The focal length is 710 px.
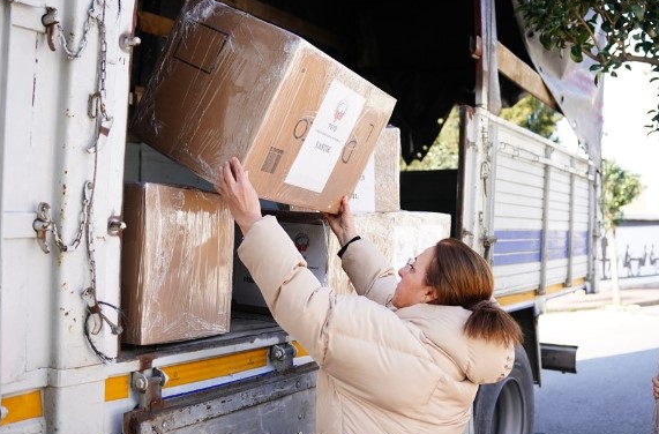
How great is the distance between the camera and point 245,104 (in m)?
2.17

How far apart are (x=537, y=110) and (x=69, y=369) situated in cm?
1094

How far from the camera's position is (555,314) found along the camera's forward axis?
1450 centimetres

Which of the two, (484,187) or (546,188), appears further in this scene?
(546,188)

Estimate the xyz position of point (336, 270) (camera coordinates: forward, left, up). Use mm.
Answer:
(2883, -28, -219)

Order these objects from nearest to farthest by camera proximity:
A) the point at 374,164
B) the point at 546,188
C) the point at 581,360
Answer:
the point at 374,164
the point at 546,188
the point at 581,360

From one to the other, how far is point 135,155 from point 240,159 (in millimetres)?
1768

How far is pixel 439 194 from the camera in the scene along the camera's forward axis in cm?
510

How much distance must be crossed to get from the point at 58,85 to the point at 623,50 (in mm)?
3619

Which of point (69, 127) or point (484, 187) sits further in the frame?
point (484, 187)

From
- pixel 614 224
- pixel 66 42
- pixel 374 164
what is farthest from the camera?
pixel 614 224

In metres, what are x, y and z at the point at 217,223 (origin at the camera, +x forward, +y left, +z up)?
(2.36, 0.37, -0.02)

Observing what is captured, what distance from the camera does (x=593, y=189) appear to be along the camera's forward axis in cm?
574

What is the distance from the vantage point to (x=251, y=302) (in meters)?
3.01

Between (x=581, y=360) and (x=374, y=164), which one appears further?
(x=581, y=360)

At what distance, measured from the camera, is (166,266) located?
2.20 meters

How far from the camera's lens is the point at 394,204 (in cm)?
324

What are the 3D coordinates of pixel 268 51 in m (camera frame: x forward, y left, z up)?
(2.16, 0.19, 0.51)

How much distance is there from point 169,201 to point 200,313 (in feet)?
1.28

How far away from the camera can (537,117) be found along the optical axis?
38.3 feet

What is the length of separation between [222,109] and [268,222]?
46 centimetres

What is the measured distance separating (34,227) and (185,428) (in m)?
0.75

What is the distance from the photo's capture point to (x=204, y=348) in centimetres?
225
